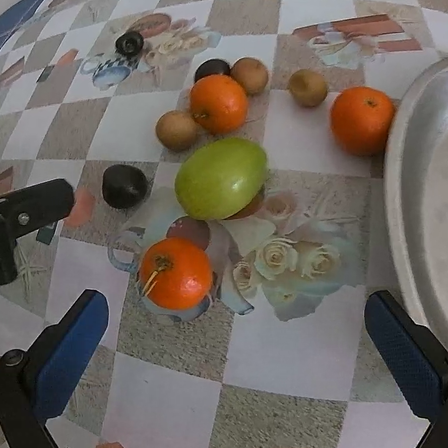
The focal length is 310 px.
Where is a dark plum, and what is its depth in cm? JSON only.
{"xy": [124, 186], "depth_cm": 17.5}
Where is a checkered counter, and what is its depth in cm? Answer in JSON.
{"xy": [285, 365], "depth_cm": 13.9}
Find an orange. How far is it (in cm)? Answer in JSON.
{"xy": [175, 272], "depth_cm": 13.6}
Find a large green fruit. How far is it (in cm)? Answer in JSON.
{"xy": [221, 178], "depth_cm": 14.7}
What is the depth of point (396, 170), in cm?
12.8
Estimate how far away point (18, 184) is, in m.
0.227
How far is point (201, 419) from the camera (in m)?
0.135
